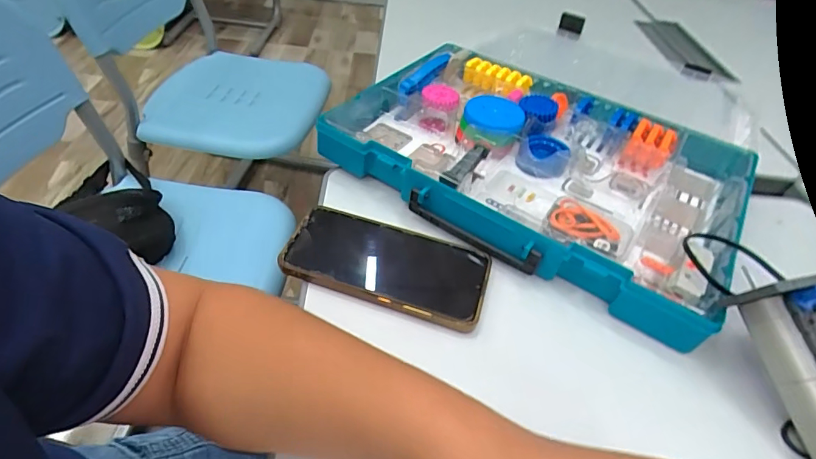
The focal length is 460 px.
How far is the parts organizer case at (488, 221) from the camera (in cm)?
44.8
